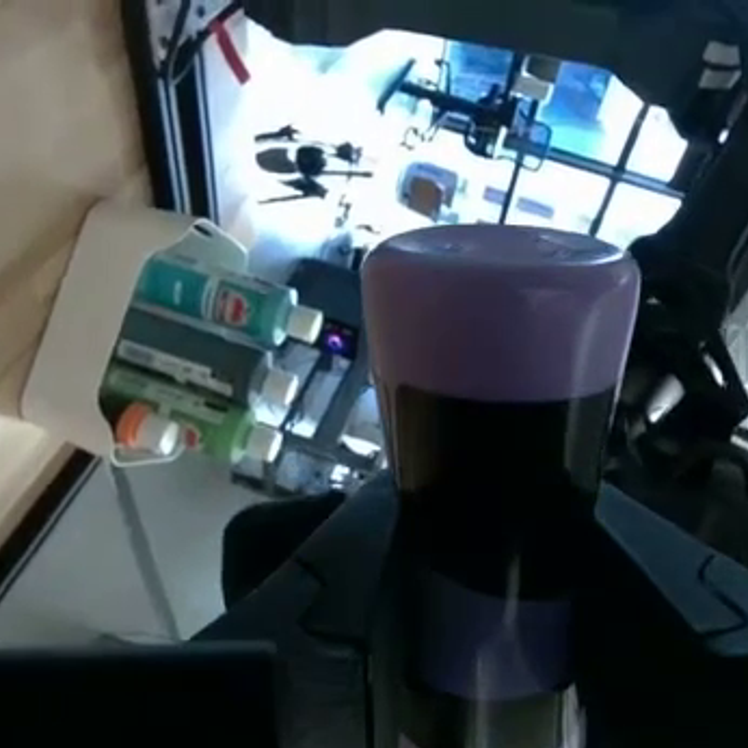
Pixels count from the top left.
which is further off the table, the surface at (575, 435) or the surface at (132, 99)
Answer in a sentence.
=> The surface at (575, 435) is higher.
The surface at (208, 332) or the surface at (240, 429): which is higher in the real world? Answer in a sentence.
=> The surface at (240, 429) is higher.
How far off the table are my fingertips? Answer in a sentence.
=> I'd estimate 326 millimeters.
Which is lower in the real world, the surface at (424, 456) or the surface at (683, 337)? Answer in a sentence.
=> It's the surface at (424, 456).
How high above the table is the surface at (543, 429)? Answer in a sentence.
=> It's 327 millimeters up.
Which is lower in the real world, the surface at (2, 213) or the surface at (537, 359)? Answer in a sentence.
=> It's the surface at (2, 213).
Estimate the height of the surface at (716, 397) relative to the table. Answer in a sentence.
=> Its height is 403 millimeters.
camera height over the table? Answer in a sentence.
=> The camera is at 320 millimeters.
